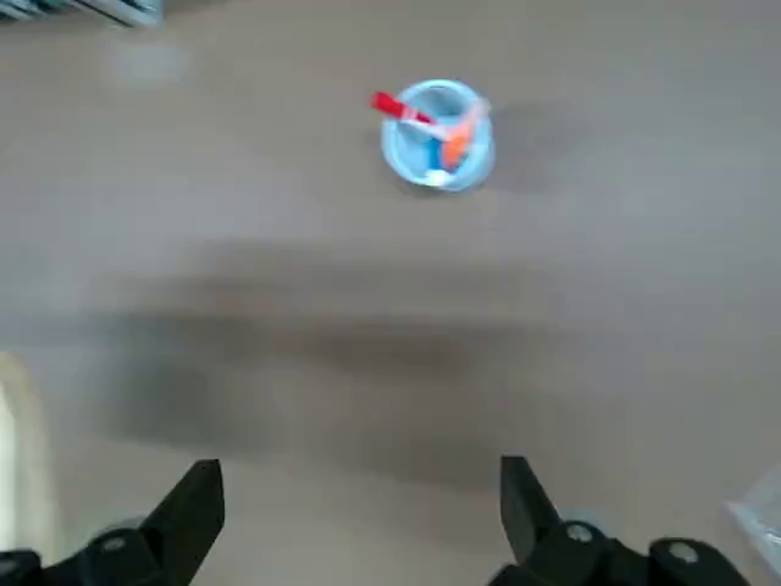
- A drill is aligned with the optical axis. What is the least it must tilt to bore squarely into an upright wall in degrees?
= 70
